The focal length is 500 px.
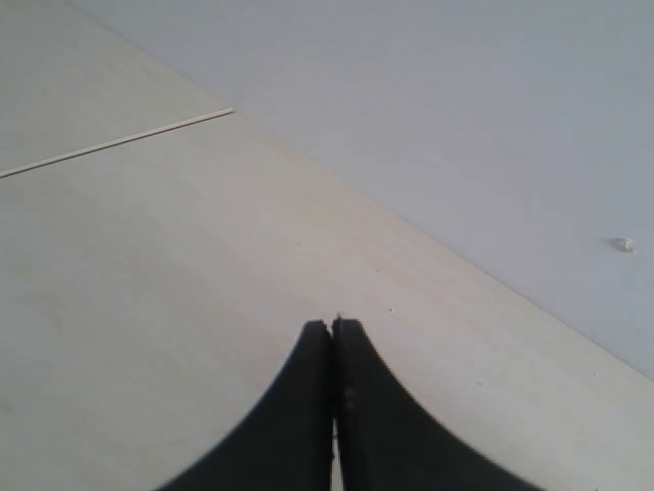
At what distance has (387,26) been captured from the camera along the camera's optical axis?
1.901ft

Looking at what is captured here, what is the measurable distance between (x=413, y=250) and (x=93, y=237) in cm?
36.7

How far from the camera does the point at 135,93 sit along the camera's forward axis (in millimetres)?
614

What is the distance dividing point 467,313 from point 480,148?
0.627 feet

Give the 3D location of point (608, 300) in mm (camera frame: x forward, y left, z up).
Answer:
(614, -342, -93)

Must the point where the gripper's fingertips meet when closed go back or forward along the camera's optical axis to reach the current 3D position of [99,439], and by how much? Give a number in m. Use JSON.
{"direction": "forward", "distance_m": 0.154}

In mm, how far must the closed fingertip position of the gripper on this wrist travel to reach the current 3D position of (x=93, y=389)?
232

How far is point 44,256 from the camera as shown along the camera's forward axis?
35.9cm

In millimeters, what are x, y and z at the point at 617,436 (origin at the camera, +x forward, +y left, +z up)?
(519, -299, -218)

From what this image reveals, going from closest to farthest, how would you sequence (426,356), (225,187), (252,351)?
(252,351) < (426,356) < (225,187)

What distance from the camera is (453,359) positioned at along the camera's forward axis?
49.2 cm

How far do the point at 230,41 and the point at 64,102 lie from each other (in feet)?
0.739

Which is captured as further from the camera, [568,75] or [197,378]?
[568,75]

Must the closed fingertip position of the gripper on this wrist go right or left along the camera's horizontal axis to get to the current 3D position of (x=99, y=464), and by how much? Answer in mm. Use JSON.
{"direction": "left", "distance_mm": 118}

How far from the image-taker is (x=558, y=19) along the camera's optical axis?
0.527 meters

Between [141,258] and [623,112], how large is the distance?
0.504m

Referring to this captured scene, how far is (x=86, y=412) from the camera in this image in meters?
0.282

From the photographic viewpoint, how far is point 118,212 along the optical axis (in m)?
0.433

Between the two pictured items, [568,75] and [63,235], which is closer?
[63,235]

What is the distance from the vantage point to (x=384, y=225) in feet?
2.077

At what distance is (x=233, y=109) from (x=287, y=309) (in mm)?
356

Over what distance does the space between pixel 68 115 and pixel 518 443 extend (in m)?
0.528

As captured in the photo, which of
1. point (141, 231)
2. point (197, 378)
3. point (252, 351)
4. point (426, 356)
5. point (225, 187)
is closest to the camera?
point (197, 378)

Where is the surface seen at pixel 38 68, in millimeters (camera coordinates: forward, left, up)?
(564, 318, 172)

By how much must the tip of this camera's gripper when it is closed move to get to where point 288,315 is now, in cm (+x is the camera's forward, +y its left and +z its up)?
(31.1, 3.3, -4.8)

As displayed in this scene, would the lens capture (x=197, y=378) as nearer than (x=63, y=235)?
Yes

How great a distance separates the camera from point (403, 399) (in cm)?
8.2
